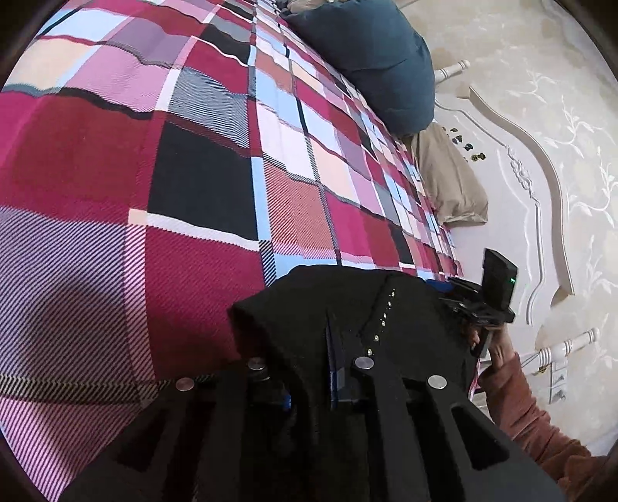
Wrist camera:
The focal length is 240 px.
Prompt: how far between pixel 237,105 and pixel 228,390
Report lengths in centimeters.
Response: Around 17.3cm.

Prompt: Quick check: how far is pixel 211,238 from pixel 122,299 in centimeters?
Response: Around 4.8cm.

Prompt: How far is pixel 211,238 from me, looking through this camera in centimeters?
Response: Around 9.7cm.

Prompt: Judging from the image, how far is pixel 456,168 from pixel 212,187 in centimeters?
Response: Around 92.4cm.

